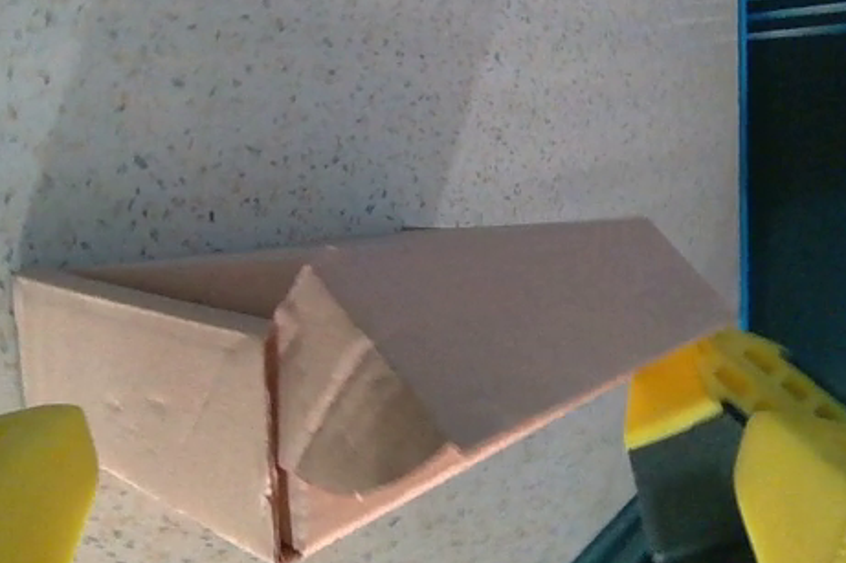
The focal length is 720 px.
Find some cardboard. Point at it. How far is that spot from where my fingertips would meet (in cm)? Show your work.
Where the fingertips would meet: at (413, 444), depth ~ 9.3 cm
Cardboard: at (287, 393), depth ~ 11.4 cm
Forward = object depth - fingertip depth = 11.4 - 9.3 = 2.1 cm
Right of the fingertips ~ -2.0 cm
Down from the fingertips ~ -0.1 cm
Straight-line distance = sqrt(forward**2 + right**2 + down**2) = sqrt(2.1**2 + (-2.0)**2 + (-0.1)**2) = 2.9 cm
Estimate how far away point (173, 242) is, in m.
0.214
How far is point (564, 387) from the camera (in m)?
0.122
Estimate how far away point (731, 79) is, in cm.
62.4
